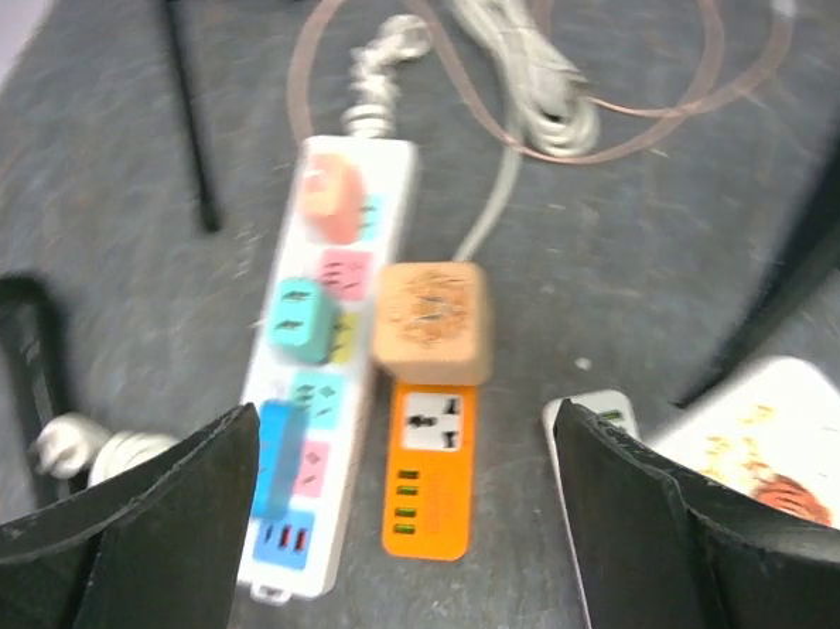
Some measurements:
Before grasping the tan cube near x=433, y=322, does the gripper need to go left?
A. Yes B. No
B. No
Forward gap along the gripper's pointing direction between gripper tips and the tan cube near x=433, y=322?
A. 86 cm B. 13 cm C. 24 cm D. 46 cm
B. 13 cm
